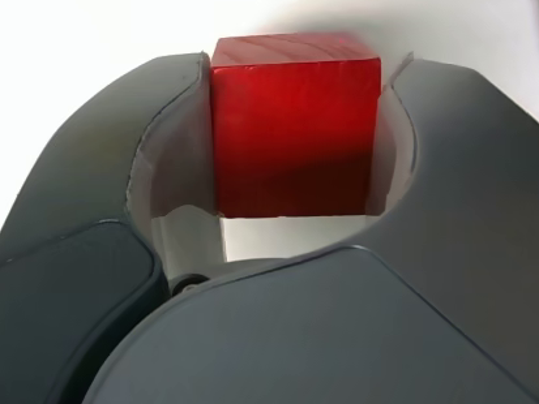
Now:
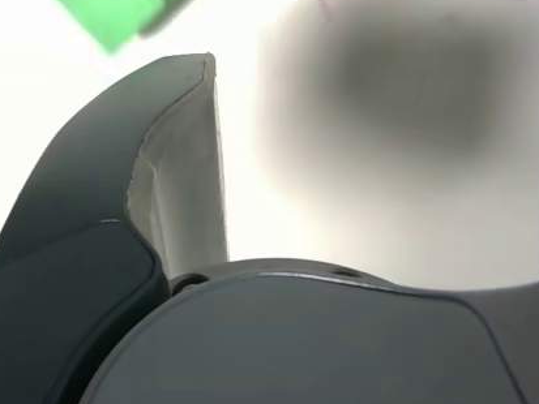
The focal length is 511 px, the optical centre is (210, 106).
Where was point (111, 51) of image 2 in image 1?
out of view
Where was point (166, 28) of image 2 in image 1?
out of view
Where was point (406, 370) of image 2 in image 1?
on the gripper
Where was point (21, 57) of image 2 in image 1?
out of view
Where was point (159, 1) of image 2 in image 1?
out of view
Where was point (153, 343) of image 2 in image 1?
on the gripper
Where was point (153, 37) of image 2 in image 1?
out of view
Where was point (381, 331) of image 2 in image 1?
on the gripper
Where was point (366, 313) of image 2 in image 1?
on the gripper
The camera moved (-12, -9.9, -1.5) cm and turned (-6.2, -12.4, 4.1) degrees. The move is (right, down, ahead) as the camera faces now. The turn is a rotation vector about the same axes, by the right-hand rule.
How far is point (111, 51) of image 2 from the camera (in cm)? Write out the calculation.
Same point in image 1: out of view, so can't triangulate
Depth by eye ~ 22.7 cm
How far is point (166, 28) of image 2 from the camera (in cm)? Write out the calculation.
Same point in image 1: out of view, so can't triangulate
Depth by eye ~ 26.0 cm
